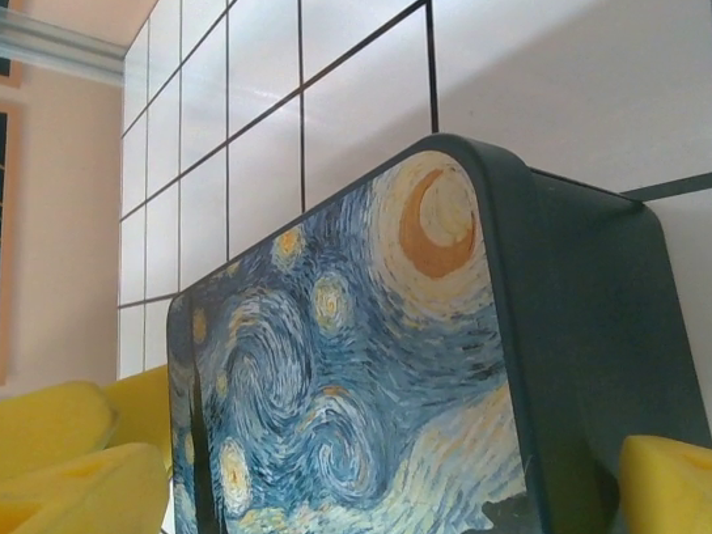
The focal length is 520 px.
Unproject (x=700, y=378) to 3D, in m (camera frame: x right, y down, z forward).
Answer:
(0.086, 0.028, 0.123)

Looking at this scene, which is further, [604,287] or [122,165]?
[122,165]

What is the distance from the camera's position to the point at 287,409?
133 mm

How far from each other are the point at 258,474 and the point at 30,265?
23.39 inches

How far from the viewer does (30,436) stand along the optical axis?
0.387 ft

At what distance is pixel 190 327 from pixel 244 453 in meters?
0.055

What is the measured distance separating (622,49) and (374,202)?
0.095 metres

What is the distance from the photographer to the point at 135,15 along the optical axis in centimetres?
60.3

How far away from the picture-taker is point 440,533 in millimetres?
89

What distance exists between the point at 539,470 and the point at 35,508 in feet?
0.231

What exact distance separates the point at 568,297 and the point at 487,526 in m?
0.041

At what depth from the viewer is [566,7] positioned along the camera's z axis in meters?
0.160

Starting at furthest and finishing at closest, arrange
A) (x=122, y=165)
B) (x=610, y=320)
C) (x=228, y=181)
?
(x=122, y=165), (x=228, y=181), (x=610, y=320)

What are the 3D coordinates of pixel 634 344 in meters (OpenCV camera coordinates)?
(0.058, 0.016, 0.104)

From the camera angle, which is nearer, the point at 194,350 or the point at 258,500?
the point at 258,500

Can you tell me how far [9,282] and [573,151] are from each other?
649 mm

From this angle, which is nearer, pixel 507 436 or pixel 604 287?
pixel 507 436

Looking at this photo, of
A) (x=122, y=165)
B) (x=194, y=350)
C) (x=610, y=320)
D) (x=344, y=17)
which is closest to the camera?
(x=610, y=320)

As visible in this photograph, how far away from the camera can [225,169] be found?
36.8 cm

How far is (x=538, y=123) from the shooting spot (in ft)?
0.544

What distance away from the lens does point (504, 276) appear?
0.080 meters

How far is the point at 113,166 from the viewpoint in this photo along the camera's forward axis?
2.222 feet

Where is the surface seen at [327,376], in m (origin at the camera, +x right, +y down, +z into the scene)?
(-0.006, 0.025, 0.119)
